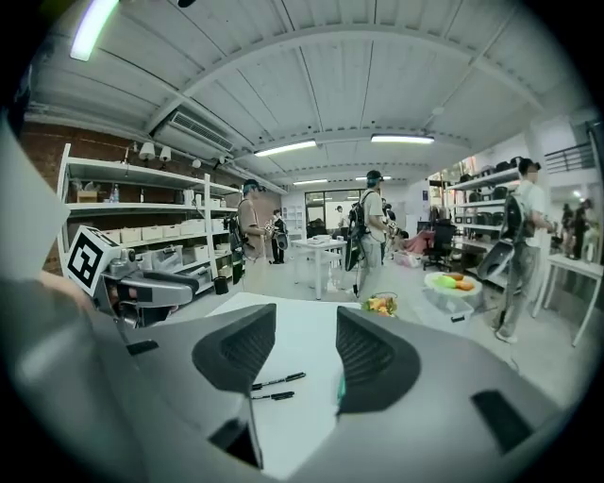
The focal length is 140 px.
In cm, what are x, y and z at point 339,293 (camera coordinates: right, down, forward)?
(55.4, 85.1, 210.8)

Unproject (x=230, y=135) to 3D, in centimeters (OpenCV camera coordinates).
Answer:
(-141.9, -202.6, 223.5)

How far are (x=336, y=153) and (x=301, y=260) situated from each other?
122.98 inches

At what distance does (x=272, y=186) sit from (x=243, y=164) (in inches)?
49.77

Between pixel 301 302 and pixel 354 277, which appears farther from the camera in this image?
pixel 354 277

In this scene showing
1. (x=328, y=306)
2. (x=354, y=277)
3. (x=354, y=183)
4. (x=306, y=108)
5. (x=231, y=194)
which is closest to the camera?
(x=328, y=306)

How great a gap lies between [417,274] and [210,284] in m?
3.84

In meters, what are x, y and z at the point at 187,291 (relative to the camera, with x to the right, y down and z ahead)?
(-0.154, 0.070, 0.152)

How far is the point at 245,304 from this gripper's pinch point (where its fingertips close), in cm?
59.7

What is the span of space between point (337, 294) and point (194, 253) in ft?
7.39

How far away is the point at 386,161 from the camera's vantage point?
11.766 ft

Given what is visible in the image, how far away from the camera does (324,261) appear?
1996mm

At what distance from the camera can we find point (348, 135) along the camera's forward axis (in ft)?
7.51

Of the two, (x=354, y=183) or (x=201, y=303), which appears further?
(x=354, y=183)

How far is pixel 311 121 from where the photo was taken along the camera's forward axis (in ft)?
6.86

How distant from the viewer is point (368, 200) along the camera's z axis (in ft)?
4.81

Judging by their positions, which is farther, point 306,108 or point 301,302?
point 306,108

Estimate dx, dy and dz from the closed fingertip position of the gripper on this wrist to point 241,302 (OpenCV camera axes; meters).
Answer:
(-0.285, 0.241, 0.496)

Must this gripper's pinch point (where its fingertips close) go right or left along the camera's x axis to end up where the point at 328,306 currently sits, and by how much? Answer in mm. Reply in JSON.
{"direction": "right", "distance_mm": 114}

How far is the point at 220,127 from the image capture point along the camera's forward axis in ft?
6.35

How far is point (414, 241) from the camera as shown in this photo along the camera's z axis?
295.6cm

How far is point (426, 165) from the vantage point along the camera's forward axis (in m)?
3.39

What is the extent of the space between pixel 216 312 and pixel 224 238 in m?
2.73

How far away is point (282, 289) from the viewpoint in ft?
7.84

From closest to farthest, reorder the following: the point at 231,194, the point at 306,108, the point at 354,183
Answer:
the point at 306,108, the point at 231,194, the point at 354,183

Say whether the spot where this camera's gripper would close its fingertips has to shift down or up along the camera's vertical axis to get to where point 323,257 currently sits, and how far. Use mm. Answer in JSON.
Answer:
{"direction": "down", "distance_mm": 218}

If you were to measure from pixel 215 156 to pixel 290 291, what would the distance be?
9.901 ft
